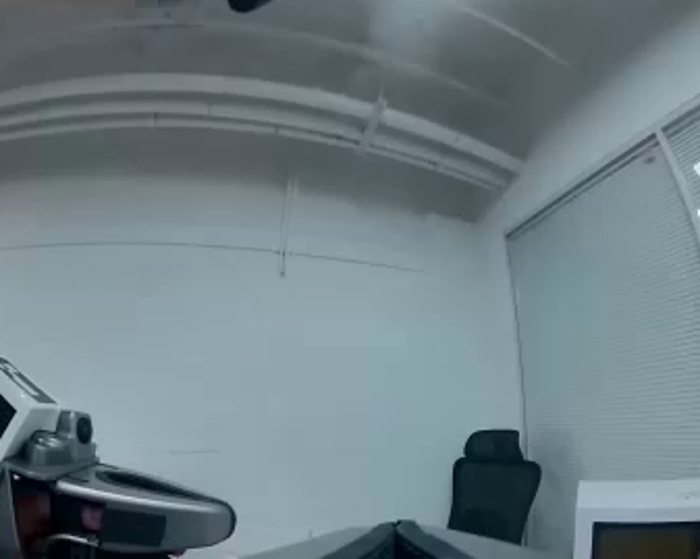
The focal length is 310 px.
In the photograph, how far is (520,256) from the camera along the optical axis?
1.731m

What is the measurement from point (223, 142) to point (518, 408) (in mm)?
2324

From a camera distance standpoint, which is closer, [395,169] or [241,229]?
[241,229]

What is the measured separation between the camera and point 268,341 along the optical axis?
4.946 ft

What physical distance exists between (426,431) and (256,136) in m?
2.020

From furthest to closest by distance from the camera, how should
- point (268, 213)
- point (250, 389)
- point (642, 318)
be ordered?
point (268, 213)
point (250, 389)
point (642, 318)

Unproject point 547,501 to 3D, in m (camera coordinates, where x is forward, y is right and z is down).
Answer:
(1.132, 1.010, 1.103)

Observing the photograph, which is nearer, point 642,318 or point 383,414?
point 642,318

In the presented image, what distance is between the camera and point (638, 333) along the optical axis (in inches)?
37.68

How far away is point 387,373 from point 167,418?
109.4cm

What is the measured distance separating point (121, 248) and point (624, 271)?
2372 mm

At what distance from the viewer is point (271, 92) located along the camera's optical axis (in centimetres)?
142.6

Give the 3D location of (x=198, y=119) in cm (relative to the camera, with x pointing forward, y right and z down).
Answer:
(145.4, -71.6, -77.5)

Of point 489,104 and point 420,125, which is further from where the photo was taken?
point 489,104

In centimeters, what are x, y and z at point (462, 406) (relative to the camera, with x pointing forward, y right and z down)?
(158.1, 62.8, 69.8)

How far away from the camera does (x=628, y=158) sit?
44.55 inches

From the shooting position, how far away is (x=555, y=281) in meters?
1.447

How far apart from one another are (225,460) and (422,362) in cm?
112.0

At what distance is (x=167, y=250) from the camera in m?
1.567

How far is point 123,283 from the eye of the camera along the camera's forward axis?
1449mm

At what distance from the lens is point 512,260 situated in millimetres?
1790

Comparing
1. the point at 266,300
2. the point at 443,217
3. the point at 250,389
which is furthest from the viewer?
the point at 443,217

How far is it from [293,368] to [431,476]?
92.1cm
